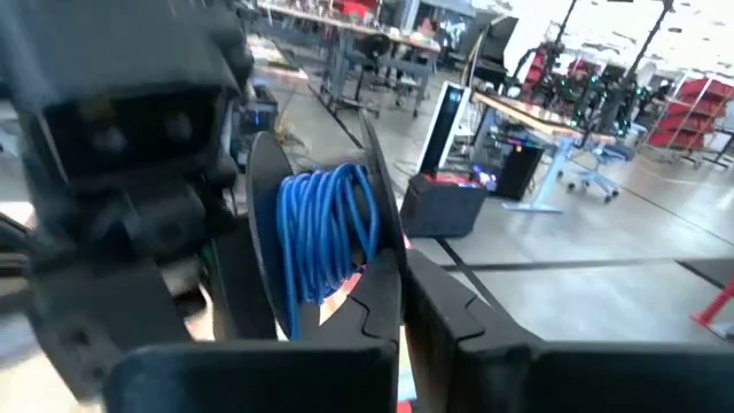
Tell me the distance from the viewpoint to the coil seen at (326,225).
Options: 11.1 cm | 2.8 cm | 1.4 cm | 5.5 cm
11.1 cm
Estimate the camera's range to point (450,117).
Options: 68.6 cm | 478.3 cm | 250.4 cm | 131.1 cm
250.4 cm
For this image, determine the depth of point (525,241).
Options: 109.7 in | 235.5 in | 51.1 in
109.7 in
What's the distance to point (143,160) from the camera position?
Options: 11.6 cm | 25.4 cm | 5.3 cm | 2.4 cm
11.6 cm
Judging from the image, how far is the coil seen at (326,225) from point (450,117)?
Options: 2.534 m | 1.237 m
2.534 m
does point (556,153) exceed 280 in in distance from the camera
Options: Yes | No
No
